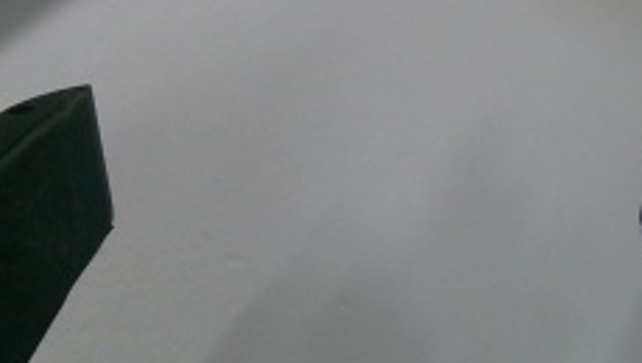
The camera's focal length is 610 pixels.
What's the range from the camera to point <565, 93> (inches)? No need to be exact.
7 in.
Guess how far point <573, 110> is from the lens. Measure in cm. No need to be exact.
16 cm or so.
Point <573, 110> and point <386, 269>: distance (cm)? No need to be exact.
Around 7 cm.
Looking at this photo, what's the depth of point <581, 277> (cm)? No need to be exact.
14 cm or so.
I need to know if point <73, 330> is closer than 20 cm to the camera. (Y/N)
Y
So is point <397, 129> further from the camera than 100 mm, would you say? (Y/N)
Y
